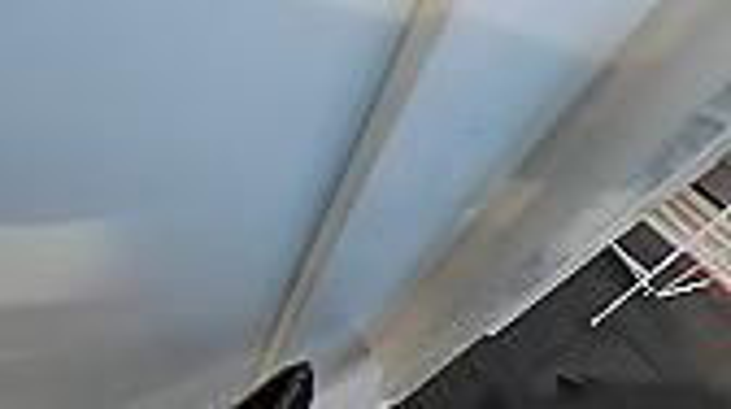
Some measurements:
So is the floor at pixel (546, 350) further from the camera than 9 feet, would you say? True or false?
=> false
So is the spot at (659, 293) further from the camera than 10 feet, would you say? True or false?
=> false
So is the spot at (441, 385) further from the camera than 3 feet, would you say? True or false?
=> true
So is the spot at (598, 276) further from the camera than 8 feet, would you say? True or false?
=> false
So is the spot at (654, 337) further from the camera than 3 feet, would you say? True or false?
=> true
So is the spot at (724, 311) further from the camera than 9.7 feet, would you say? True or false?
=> false
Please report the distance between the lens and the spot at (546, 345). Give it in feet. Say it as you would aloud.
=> five feet
